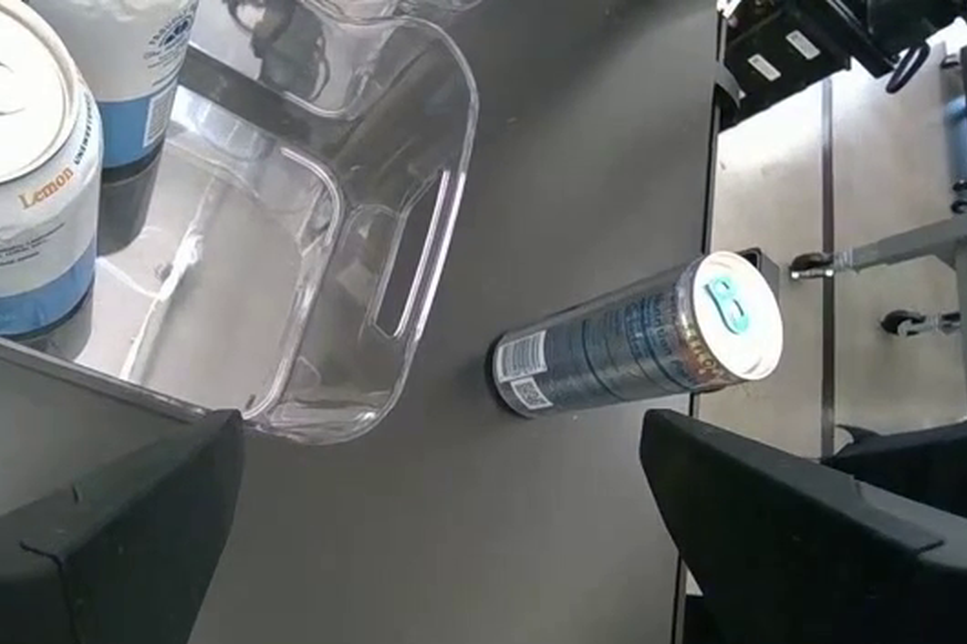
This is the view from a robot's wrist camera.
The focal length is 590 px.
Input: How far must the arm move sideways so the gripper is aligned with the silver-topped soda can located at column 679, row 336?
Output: right 9.7 centimetres
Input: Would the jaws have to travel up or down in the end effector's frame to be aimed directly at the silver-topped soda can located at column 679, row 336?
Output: down
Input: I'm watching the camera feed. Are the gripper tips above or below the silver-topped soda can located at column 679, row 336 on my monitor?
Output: below
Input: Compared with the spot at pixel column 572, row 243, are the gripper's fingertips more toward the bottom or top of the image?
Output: bottom
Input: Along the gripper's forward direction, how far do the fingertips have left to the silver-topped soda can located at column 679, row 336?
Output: 11.6 centimetres
